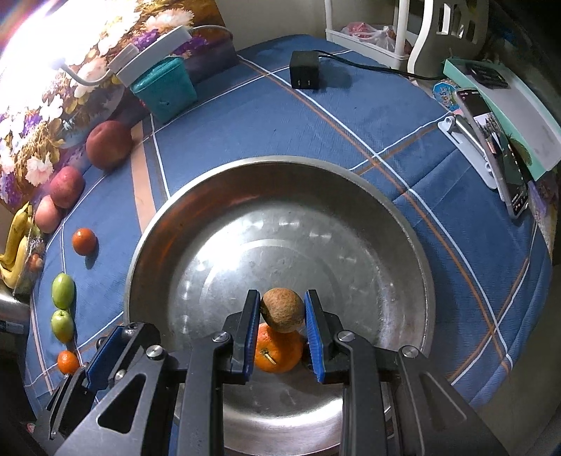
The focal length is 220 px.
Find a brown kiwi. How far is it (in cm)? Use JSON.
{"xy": [281, 309], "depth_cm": 10.7}
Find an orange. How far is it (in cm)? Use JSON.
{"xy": [279, 351], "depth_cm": 11.7}
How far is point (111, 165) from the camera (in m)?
0.229
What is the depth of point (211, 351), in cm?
6.9
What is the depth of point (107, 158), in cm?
21.5
